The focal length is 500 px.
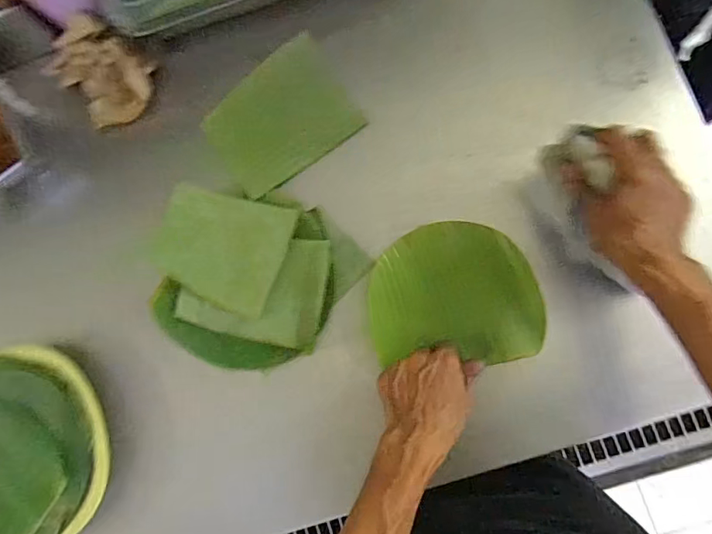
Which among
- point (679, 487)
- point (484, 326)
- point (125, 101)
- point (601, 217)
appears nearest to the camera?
point (601, 217)

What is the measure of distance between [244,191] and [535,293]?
1.149 ft

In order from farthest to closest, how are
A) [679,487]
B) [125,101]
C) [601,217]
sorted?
[679,487] > [125,101] > [601,217]

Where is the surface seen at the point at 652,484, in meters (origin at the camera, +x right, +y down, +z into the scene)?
(0.866, 0.637, 1.466)

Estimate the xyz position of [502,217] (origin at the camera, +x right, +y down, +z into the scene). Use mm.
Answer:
(171, -58, 586)

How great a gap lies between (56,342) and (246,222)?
0.286 metres

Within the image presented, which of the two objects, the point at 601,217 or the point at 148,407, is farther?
the point at 148,407

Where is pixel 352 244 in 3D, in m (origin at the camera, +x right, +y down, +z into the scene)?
(-0.004, -0.026, 0.581)

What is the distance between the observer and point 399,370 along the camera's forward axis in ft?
1.609

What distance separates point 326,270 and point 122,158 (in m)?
0.302

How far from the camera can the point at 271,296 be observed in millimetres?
576

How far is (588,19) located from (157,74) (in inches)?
19.90

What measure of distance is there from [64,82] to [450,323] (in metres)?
0.551

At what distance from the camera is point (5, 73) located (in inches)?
26.91

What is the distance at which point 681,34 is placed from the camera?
1.072 meters

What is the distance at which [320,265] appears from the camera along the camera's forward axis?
1.838 ft

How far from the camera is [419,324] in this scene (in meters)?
0.561

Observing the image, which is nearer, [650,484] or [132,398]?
[132,398]

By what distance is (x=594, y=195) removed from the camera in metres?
0.448

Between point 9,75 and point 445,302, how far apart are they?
66.2 cm

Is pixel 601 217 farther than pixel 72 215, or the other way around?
pixel 72 215

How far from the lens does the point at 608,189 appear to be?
1.421ft

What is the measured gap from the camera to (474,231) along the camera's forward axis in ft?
1.807
